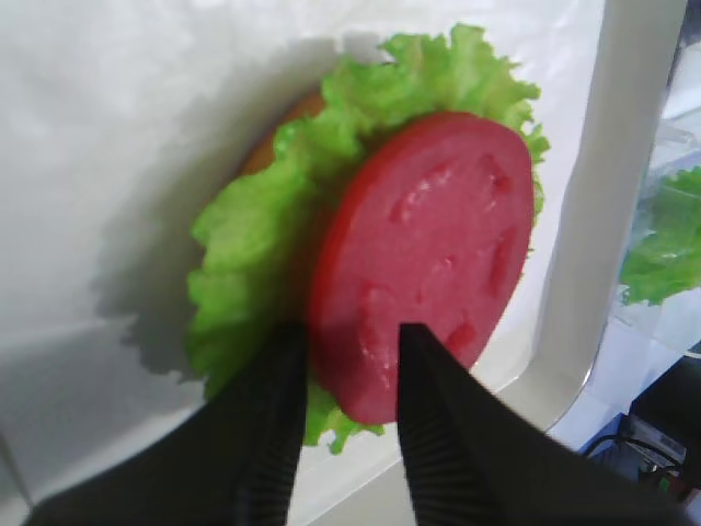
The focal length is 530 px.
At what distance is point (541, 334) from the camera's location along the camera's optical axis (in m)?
0.262

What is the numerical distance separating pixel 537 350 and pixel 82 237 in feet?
0.727

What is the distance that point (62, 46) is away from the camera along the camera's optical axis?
9.6 cm

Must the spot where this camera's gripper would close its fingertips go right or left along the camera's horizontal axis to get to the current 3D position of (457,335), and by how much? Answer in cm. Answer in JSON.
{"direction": "right", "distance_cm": 3.0}

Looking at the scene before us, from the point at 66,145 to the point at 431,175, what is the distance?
7.5cm

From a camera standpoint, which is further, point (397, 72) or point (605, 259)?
point (605, 259)

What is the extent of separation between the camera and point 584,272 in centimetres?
23.6

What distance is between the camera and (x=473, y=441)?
0.235ft

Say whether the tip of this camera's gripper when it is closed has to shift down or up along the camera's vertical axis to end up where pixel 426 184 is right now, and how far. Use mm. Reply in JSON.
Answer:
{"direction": "up", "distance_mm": 40}

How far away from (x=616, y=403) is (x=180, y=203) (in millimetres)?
395

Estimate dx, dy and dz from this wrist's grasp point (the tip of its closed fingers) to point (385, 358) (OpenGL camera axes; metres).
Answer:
(0.008, -0.003, -0.017)

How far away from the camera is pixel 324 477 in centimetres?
19.8

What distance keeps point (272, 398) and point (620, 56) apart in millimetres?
177

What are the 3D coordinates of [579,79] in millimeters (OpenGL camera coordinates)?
(82, 57, -194)

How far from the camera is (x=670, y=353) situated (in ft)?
1.459

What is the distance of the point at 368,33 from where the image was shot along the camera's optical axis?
0.132 meters

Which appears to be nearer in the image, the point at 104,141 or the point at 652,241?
the point at 104,141

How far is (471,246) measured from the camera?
145 mm

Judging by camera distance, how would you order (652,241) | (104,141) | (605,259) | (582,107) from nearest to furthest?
(104,141) → (582,107) → (605,259) → (652,241)

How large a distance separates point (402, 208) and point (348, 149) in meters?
0.019

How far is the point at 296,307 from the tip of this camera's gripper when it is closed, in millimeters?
19

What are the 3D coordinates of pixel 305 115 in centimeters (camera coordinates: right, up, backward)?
(-1.0, 2.5, -10.9)

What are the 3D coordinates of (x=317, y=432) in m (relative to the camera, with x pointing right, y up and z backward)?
(-0.010, -0.053, -0.148)

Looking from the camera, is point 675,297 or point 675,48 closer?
point 675,48

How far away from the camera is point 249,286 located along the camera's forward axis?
0.118 m

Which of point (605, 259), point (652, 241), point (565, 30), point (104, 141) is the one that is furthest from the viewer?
point (652, 241)

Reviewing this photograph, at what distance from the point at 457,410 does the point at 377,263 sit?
4.8 centimetres
